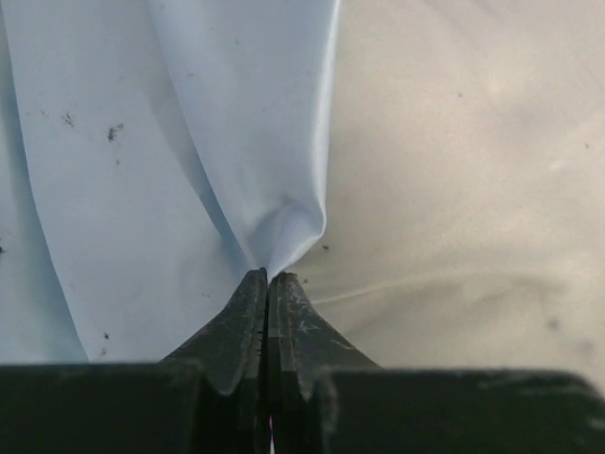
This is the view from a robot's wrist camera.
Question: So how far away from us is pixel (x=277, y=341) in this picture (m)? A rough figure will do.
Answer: 0.09

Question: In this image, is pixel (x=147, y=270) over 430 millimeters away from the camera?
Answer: no

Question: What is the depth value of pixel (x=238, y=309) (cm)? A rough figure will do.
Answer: 11

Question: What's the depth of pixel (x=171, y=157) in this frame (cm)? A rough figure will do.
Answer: 18

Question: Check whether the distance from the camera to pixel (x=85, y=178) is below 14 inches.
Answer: yes

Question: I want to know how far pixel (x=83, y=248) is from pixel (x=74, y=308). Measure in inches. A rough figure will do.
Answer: 1

